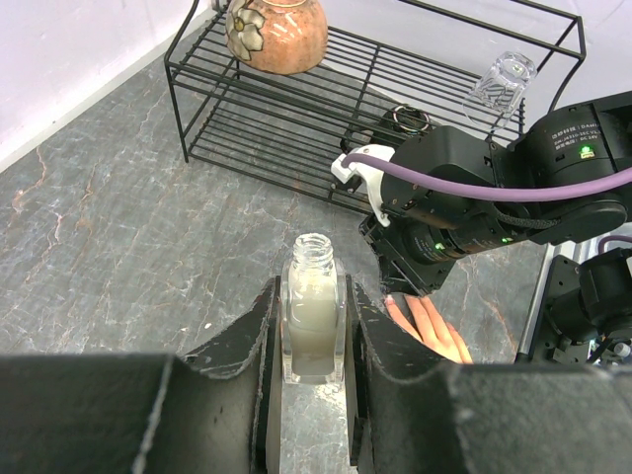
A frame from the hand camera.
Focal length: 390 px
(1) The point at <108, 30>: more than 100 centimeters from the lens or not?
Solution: No
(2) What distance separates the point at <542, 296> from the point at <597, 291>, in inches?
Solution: 4.7 inches
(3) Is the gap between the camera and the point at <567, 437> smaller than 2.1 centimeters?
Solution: No
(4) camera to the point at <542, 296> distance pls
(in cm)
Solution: 54.3 centimeters
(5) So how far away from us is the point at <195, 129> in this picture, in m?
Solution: 0.588 meters
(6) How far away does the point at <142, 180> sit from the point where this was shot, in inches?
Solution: 21.1 inches
